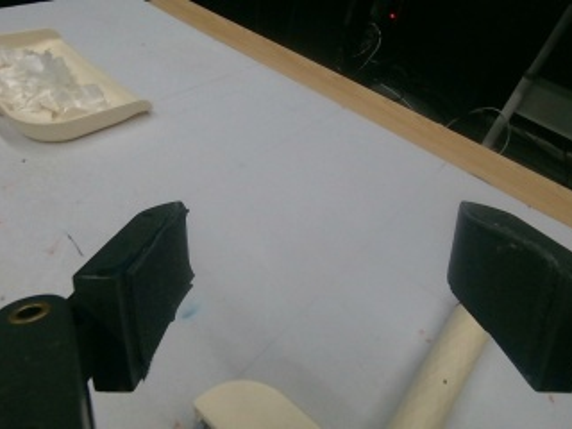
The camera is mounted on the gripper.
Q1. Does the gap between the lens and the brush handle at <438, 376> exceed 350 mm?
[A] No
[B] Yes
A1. [A] No

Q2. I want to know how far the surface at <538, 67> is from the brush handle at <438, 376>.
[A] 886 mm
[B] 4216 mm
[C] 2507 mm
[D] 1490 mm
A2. [D] 1490 mm

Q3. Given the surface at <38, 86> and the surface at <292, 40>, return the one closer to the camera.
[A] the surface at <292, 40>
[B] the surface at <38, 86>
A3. [B] the surface at <38, 86>

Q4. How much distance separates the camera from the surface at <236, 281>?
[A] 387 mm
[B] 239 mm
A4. [B] 239 mm

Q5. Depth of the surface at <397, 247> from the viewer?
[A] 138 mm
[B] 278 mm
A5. [B] 278 mm

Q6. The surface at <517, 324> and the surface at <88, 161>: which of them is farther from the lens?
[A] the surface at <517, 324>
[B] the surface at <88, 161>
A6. [B] the surface at <88, 161>

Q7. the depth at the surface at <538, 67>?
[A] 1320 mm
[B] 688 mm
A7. [A] 1320 mm

